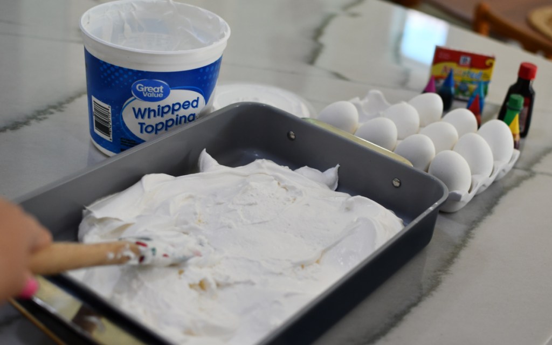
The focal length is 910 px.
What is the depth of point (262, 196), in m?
0.94
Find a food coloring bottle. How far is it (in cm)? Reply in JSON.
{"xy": [525, 93], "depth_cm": 118.7}
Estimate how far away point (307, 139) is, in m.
1.02
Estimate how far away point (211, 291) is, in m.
0.81
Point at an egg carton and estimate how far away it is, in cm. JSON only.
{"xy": [437, 135], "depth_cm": 107.2}
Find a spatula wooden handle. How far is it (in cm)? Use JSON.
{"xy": [81, 256], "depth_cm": 72.9}
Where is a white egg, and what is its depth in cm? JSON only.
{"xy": [476, 153], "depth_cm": 104.8}
